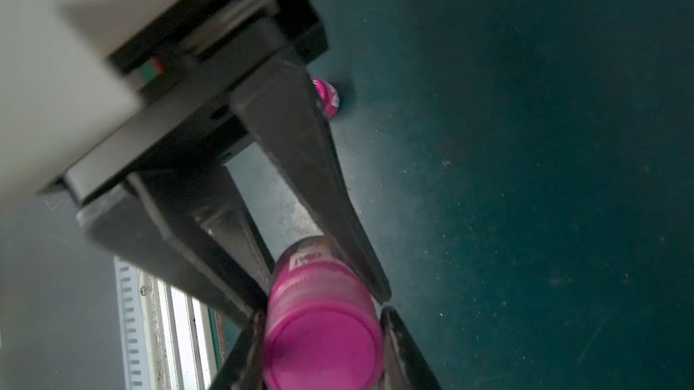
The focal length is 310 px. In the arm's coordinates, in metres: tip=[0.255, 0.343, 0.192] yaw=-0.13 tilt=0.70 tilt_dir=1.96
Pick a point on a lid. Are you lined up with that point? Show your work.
Lid: at (322, 352)
Where the gripper would land if lowered vertically: (318, 327)
Offset right in the picture ≈ 0.007 m
Offset up in the picture ≈ 0.000 m
Picture right, in the arm's axes = (cos(yaw), sin(yaw)) = (cos(-0.13), sin(-0.13)) = (0.992, -0.130)
Picture up, in the arm's axes = (-sin(yaw), cos(yaw)) = (0.130, 0.992)
Move = offset right · picture right + offset up · picture up = 0.007 · (0.992, -0.130) + 0.000 · (0.130, 0.992) = (0.007, -0.001) m
New position = tip + move = (0.255, 0.343) + (0.007, -0.001) = (0.262, 0.342) m
Distance to move = √(0.007² + (-0.001)²) = 0.007 m
Lined up (within 0.02 m)? 0.007 < 0.02, so yes
